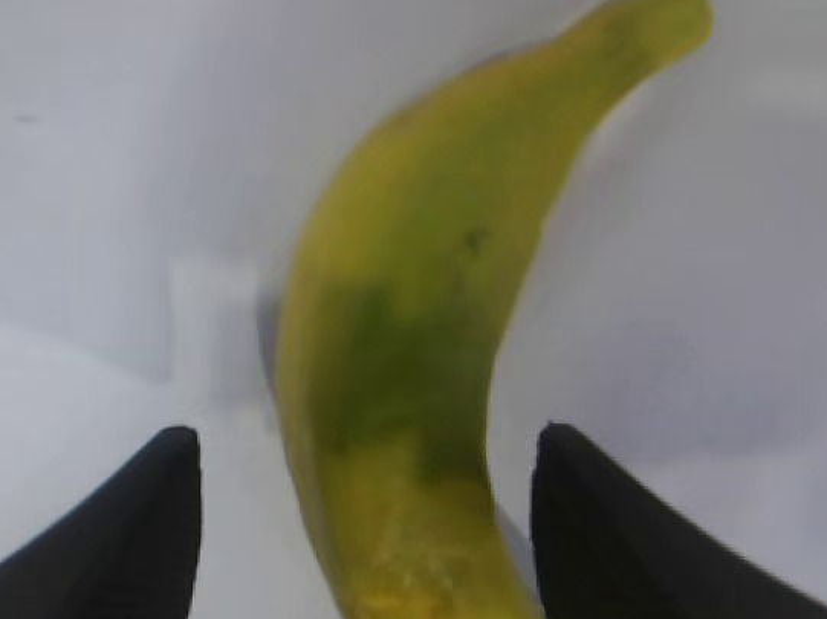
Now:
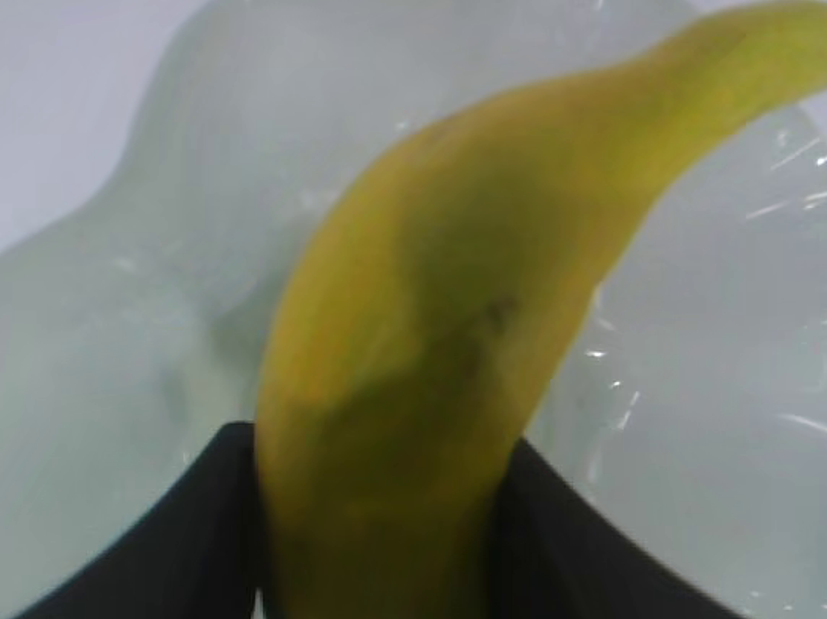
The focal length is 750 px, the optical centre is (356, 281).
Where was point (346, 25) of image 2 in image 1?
out of view
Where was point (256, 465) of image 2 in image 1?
on the gripper
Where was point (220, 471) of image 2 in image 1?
on the gripper
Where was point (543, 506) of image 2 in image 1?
on the gripper
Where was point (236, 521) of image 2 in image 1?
on the gripper
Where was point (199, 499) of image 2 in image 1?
on the gripper
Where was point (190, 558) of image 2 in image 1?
on the gripper
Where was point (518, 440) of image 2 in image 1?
on the gripper
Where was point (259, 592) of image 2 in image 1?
on the gripper
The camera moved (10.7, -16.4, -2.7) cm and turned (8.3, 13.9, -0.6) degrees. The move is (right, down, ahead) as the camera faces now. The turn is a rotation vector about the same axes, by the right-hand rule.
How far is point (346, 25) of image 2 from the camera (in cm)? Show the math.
In image 1: out of view, so can't triangulate
Depth ≈ 16.8 cm
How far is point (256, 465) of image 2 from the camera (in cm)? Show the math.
In image 1: it moves with the camera, so can't triangulate
Depth ≈ 10.6 cm
